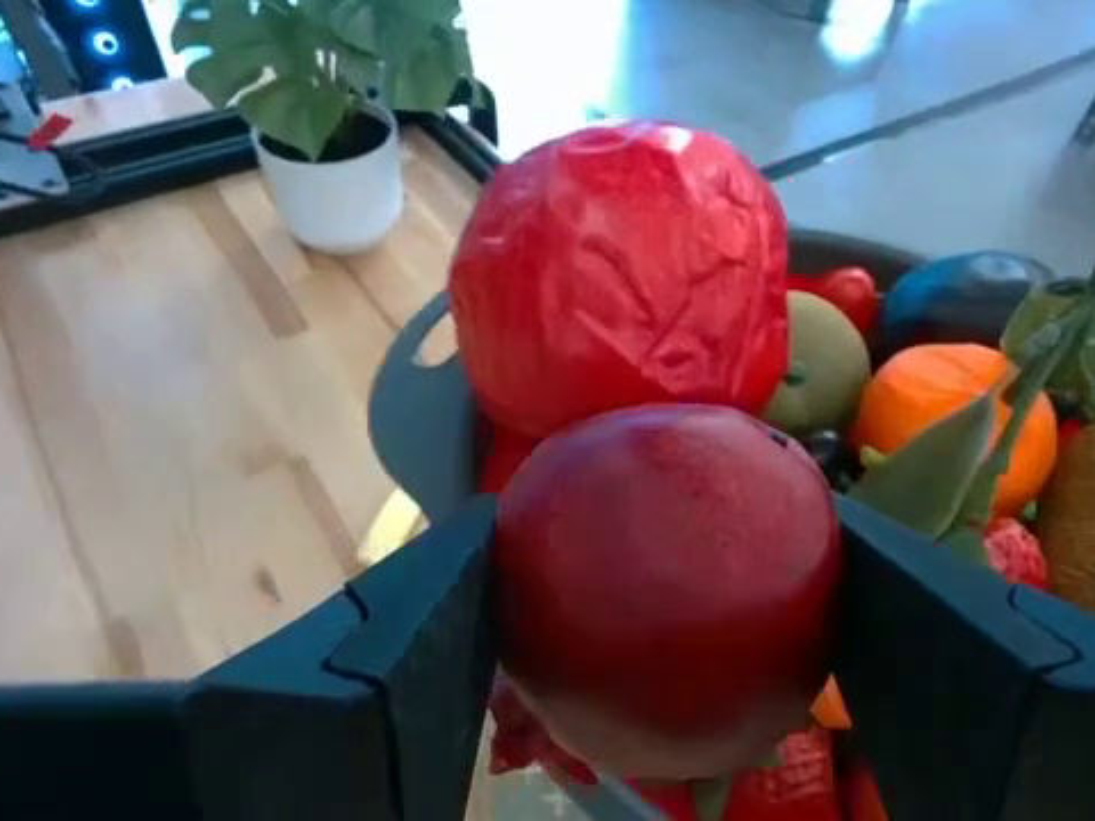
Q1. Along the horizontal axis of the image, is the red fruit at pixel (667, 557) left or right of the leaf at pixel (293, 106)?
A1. right

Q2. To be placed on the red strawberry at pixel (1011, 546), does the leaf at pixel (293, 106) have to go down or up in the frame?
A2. down

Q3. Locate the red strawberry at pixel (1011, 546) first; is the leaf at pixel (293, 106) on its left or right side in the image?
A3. left

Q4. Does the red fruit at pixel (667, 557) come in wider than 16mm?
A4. yes

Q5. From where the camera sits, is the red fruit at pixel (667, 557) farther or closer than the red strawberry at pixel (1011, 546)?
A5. closer

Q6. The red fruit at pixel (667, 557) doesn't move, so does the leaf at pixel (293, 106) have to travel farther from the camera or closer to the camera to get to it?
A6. closer

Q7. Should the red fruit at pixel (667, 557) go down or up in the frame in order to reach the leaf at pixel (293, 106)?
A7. up

